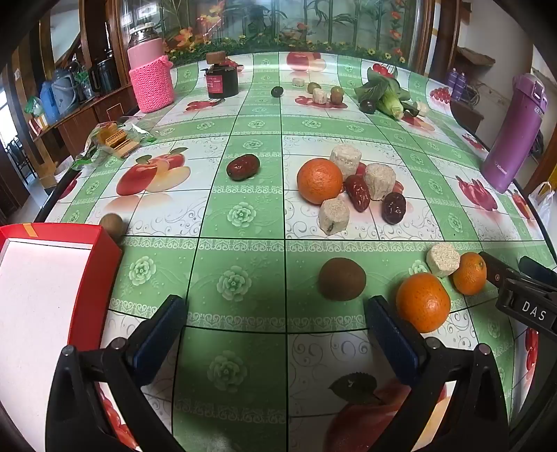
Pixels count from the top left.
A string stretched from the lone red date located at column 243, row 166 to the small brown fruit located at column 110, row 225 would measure 11.4 cm.
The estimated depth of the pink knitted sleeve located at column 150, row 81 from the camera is 25.5 cm.
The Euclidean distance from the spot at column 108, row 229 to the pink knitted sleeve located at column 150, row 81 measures 31.2 cm.
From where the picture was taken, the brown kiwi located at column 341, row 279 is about 10.2 cm away.
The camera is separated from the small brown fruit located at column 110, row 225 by 12.3 cm.
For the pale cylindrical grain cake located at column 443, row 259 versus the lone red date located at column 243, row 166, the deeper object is the lone red date.
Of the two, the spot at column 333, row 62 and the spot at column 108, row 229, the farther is the spot at column 333, row 62.
